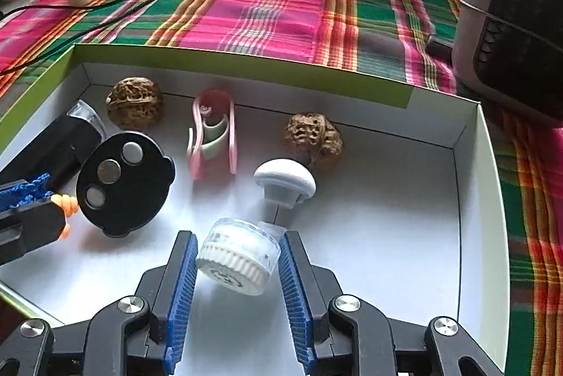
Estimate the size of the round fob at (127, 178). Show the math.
Real span: about 4.4 cm
Opposite edges: (91, 222), (157, 144)
Apparent span = sqrt((157 - 91)^2 + (222 - 144)^2) = 102 px
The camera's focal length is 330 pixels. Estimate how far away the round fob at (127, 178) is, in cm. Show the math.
Depth = focal length * real span / apparent span = 330 * 4.4 / 102 = 14.2 cm
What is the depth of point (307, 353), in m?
0.067
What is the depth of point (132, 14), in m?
0.288
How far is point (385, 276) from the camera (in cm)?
11.9
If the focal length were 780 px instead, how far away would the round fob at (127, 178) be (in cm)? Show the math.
Depth = focal length * real span / apparent span = 780 * 4.4 / 102 = 33.6 cm
